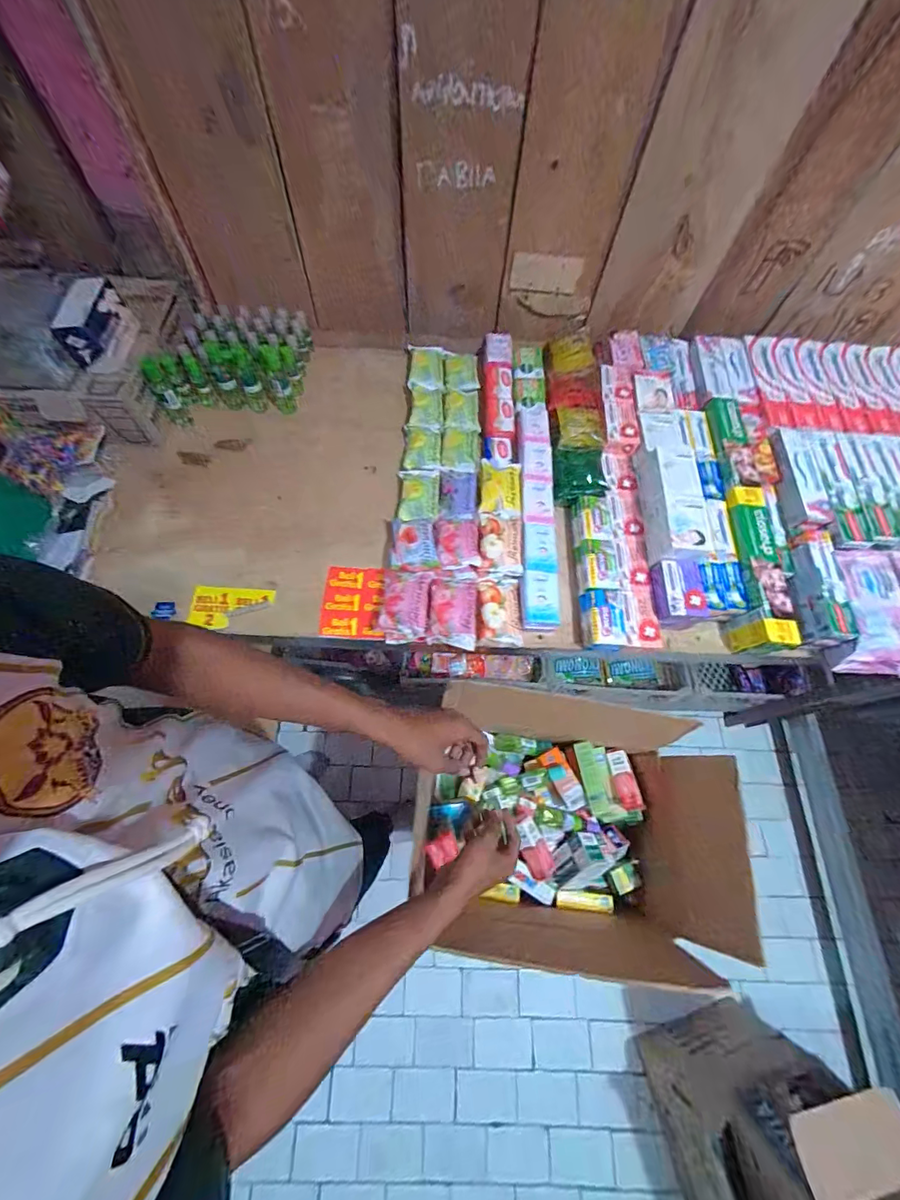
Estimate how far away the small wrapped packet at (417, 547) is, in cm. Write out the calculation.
Endpoints: (388, 558), (438, 559)
Actual span ≈ 7.5 cm
Apparent span = √((438 - 388)² + (559 - 558)²) = 50 px
Focal length ≈ 430 px
Distance from the camera = focal length × actual span / apparent span = 430 × 7.5 / 50 = 64.5 cm
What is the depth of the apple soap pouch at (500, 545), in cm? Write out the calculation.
Endpoints: (500, 517), (500, 575)
Actual span ≈ 8.9 cm
Apparent span = 575 - 517 = 58 px
Distance from the camera = focal length × actual span / apparent span = 430 × 8.9 / 58 = 66.0 cm
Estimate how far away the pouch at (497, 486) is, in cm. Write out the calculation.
Endpoints: (509, 464), (509, 518)
Actual span ≈ 8.8 cm
Apparent span = 518 - 464 = 54 px
Distance from the camera = focal length × actual span / apparent span = 430 × 8.8 / 54 = 70.1 cm
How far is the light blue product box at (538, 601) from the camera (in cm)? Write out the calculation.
Endpoints: (539, 571), (541, 633)
Actual span ≈ 9.2 cm
Apparent span = √((541 - 539)² + (633 - 571)²) = 62 px
Distance from the camera = focal length × actual span / apparent span = 430 × 9.2 / 62 = 63.8 cm
